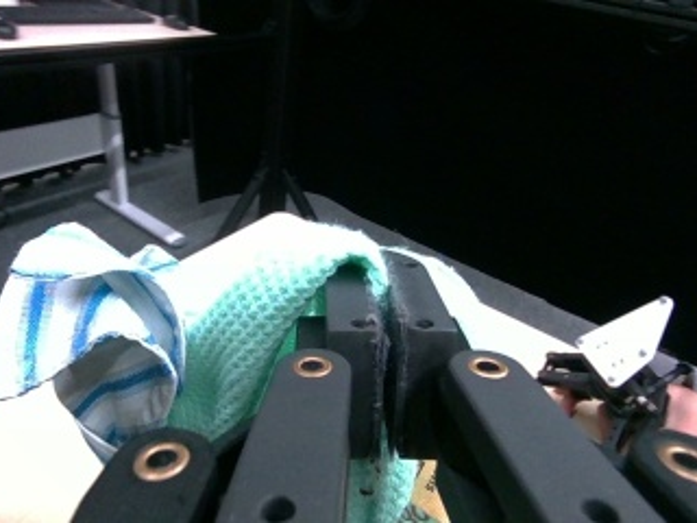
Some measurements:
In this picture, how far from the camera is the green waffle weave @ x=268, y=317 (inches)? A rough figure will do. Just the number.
4

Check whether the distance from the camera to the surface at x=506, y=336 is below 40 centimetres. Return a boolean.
False

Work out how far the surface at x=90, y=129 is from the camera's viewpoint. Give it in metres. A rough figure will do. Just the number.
1.73

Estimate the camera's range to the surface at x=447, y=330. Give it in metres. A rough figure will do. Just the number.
0.08

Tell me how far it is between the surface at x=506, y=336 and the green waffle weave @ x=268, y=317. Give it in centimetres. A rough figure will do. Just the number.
56

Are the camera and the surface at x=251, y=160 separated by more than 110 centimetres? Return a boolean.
True

